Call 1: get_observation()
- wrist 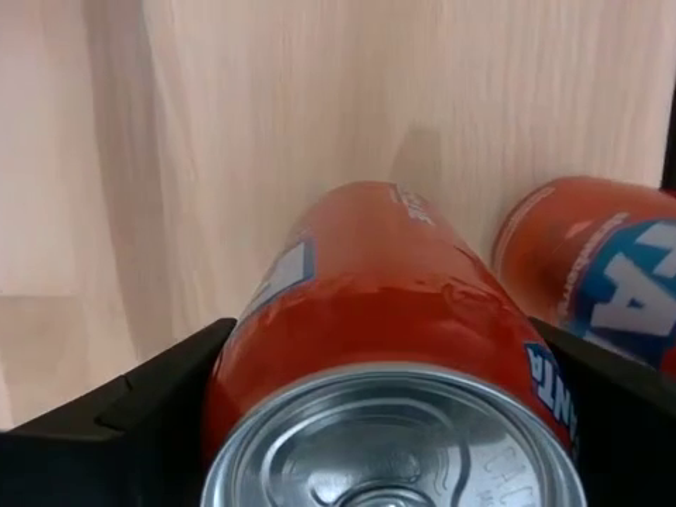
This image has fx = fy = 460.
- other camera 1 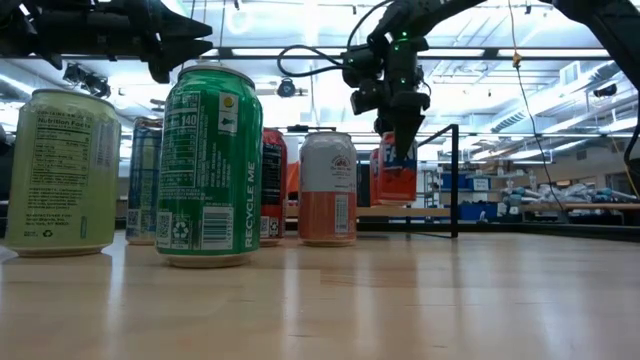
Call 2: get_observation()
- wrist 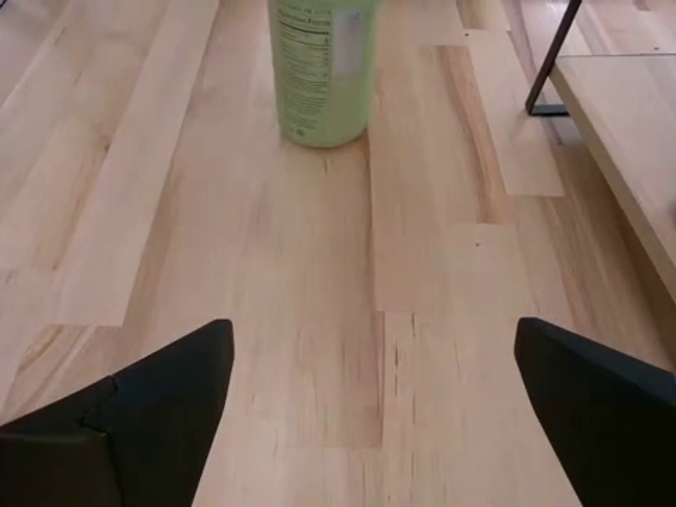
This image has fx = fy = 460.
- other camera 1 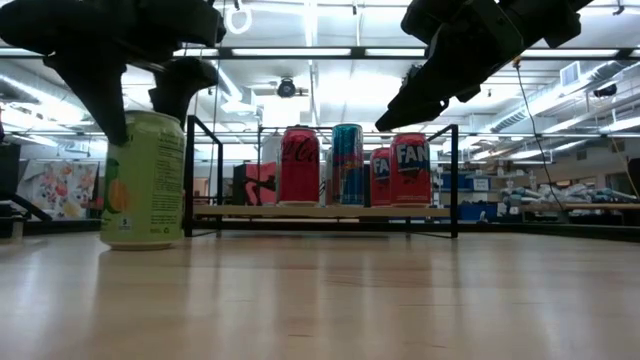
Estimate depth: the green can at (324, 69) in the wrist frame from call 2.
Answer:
Relative to the camera, the green can at (324, 69) in the wrist frame from call 2 sits at a depth of 279 millimeters.
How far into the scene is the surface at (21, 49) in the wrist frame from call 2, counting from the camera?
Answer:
The camera is separated from the surface at (21, 49) in the wrist frame from call 2 by 381 millimeters.
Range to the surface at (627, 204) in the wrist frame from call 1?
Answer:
In camera coordinates, the surface at (627, 204) in the wrist frame from call 1 has a depth of 129 millimeters.
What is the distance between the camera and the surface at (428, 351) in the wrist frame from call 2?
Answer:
From where the picture was taken, the surface at (428, 351) in the wrist frame from call 2 is about 244 millimeters away.
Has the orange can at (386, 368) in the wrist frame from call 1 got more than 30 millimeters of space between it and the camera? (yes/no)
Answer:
yes
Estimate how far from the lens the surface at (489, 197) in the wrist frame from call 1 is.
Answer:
Along the camera's viewing axis, the surface at (489, 197) in the wrist frame from call 1 is 178 millimeters out.
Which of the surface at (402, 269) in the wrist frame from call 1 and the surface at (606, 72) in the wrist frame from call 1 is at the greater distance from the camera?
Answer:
Looking at the surface at (402, 269) in the wrist frame from call 1 and the surface at (606, 72) in the wrist frame from call 1, the one further back is the surface at (606, 72) in the wrist frame from call 1.
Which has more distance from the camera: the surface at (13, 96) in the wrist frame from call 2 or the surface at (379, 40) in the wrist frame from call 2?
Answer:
Of the pair the surface at (379, 40) in the wrist frame from call 2 and the surface at (13, 96) in the wrist frame from call 2, the one farther out is the surface at (379, 40) in the wrist frame from call 2.
